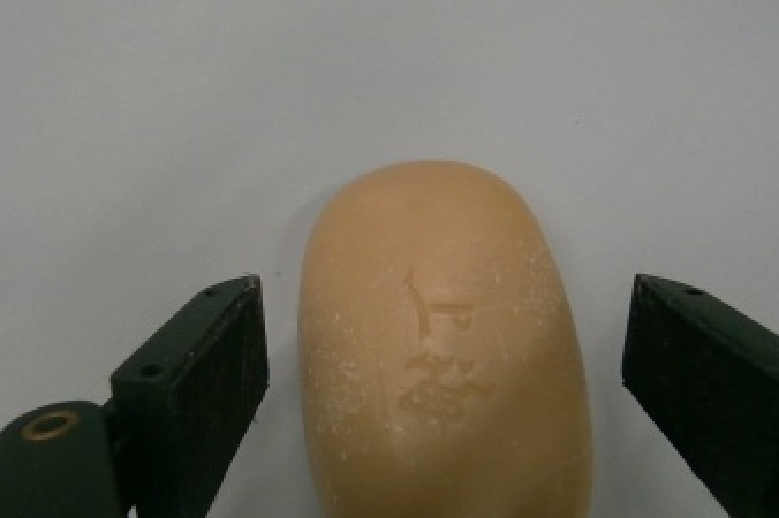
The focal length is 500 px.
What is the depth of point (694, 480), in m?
0.110
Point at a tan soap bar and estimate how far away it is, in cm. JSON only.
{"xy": [445, 394], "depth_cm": 9.4}
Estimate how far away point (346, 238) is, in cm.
10.7
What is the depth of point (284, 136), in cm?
14.2
